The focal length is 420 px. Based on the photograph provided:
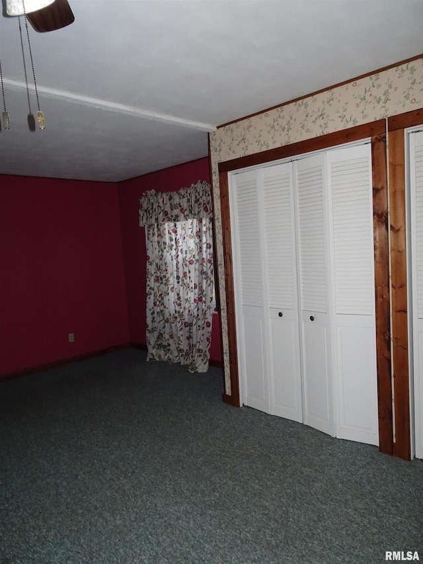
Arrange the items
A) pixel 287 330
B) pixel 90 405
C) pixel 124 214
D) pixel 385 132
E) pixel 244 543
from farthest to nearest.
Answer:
pixel 124 214, pixel 90 405, pixel 287 330, pixel 385 132, pixel 244 543

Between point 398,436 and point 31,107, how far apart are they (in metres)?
3.15

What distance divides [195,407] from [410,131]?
2.74 metres

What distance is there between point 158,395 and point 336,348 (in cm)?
197

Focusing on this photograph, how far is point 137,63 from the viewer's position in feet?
7.36

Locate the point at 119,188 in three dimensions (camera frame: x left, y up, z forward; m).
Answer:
(1.30, 1.33, 6.04)

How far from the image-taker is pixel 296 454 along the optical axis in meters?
2.88

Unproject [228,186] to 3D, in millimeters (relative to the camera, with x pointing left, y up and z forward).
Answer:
(-142, 805, 3570)

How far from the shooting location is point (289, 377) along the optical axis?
3383mm

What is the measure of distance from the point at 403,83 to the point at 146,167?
3.23 m

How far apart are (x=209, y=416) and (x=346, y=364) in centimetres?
127

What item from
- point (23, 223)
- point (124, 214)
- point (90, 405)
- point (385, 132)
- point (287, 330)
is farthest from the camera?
point (124, 214)

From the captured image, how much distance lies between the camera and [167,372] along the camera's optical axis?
4957 millimetres

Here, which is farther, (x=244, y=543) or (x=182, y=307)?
(x=182, y=307)

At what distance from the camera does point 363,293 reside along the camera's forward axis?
284 cm

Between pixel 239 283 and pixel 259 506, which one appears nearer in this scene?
pixel 259 506

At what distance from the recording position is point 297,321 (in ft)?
10.7

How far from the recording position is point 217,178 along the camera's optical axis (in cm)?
365

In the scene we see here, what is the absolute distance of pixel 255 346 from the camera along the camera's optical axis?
3598mm

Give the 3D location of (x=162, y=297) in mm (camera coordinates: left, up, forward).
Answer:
(631, -195, 5445)

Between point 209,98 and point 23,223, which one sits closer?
point 209,98

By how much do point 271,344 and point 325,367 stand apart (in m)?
0.52

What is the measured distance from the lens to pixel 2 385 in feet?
15.9
